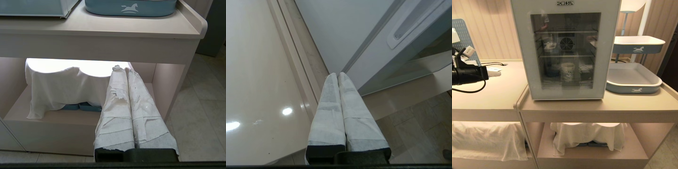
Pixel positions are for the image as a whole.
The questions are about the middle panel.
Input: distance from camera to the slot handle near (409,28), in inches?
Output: About 7 inches.
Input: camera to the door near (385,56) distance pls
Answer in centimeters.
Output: About 22 centimeters.
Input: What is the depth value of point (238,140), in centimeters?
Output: About 24 centimeters.
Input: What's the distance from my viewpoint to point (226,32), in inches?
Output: About 13 inches.
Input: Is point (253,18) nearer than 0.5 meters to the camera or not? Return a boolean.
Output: True
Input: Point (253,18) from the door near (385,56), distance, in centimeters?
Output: About 35 centimeters.
